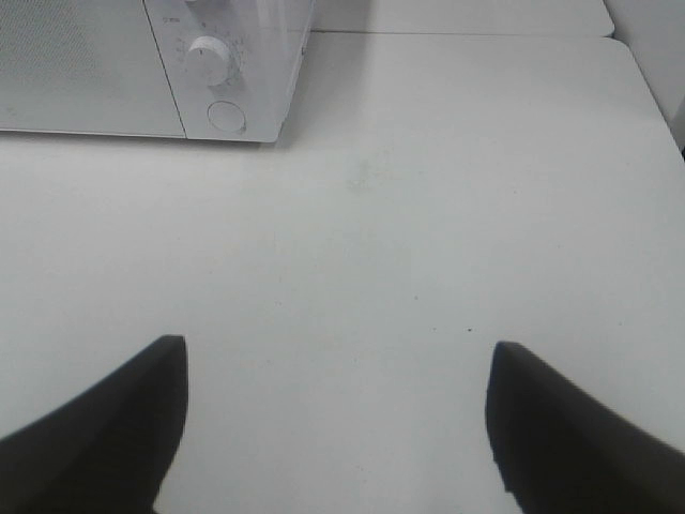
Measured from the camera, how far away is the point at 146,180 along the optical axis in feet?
1.713

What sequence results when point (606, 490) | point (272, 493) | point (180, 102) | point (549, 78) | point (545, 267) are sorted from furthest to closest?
point (549, 78) → point (180, 102) → point (545, 267) → point (272, 493) → point (606, 490)

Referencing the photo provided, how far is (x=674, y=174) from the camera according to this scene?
50.6 cm

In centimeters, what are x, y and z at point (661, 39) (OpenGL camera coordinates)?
(34.4, 21.3, -58.0)

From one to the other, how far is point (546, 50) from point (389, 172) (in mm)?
286

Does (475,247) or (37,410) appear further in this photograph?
(475,247)

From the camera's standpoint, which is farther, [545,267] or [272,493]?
[545,267]

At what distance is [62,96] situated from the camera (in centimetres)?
51.6

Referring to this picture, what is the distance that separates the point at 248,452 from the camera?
0.351 metres

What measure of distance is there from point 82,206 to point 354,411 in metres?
0.321

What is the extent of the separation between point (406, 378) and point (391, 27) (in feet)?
1.593

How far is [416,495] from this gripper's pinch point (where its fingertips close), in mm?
250

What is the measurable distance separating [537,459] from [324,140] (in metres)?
0.477

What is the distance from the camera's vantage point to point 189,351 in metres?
0.400

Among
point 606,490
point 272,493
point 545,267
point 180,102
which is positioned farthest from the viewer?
point 180,102

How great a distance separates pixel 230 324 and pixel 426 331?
150 mm

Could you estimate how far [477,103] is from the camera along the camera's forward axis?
1.923 ft

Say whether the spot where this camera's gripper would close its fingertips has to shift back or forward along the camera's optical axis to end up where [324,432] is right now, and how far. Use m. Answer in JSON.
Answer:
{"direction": "forward", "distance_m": 0.237}

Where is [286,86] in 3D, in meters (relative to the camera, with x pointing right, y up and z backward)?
(-0.057, 0.152, -0.540)

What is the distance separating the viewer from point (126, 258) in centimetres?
46.0

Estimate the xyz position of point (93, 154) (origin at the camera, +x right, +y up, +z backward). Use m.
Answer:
(-0.253, 0.084, -0.549)

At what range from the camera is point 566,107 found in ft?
1.890

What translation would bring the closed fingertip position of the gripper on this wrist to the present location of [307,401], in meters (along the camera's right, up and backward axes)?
(-0.024, -0.083, -0.252)

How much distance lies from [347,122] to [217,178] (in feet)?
0.495

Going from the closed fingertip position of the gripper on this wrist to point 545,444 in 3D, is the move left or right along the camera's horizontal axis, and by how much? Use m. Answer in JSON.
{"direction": "right", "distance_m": 0.037}

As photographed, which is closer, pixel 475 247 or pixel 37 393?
pixel 37 393

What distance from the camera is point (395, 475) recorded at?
0.339 metres
